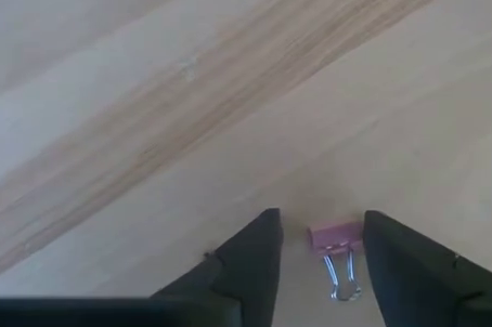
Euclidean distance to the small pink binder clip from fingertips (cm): 0.8
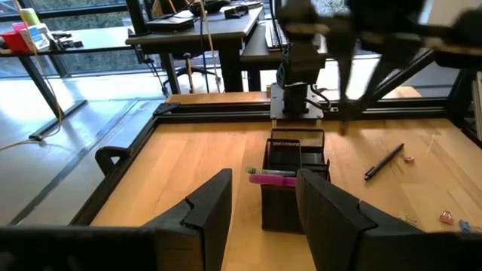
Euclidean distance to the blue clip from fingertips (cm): 40.2
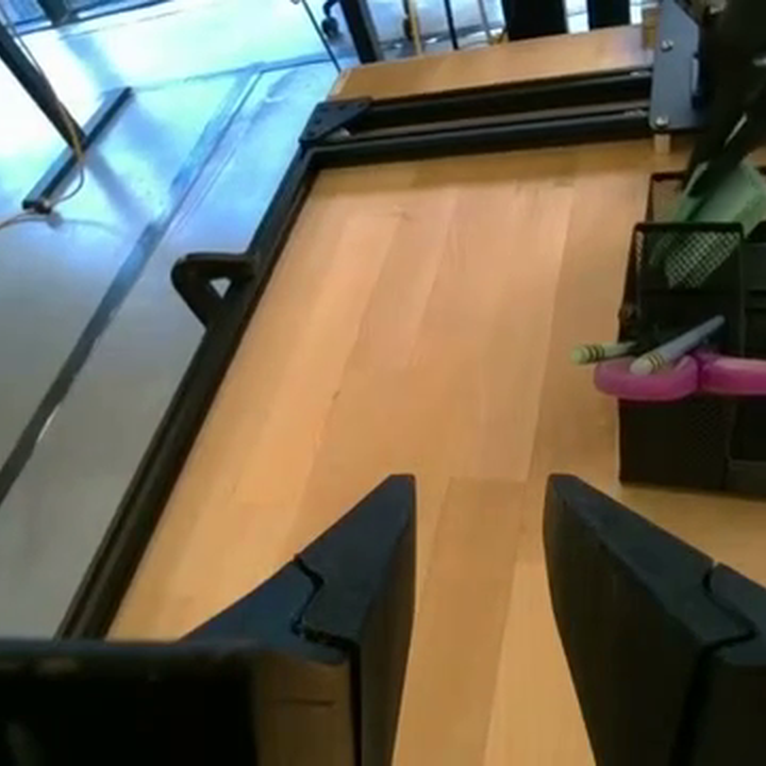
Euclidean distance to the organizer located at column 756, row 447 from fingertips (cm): 30.5
